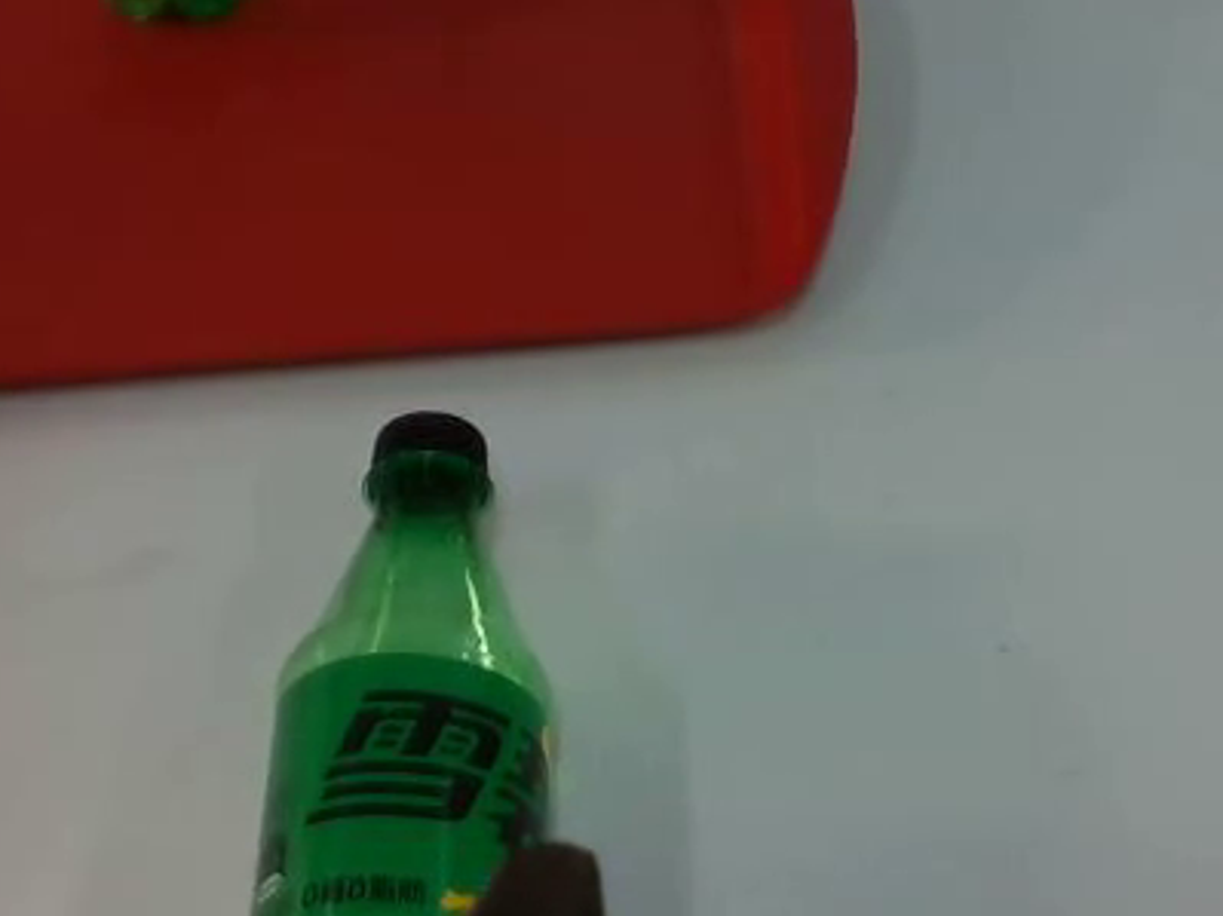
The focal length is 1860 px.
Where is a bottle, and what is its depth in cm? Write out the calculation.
Pixel: (412, 745)
Endpoints: (272, 769), (545, 803)
Apparent span = √((545 - 272)² + (803 - 769)²) = 275 px
True span ≈ 5.7 cm
Depth = focal length × true span / apparent span = 1860 × 5.7 / 275 = 38.6 cm
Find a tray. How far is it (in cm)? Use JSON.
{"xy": [534, 93], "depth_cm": 59.6}
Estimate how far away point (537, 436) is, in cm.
50.8
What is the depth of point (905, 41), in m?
0.61
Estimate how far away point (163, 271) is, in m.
0.55
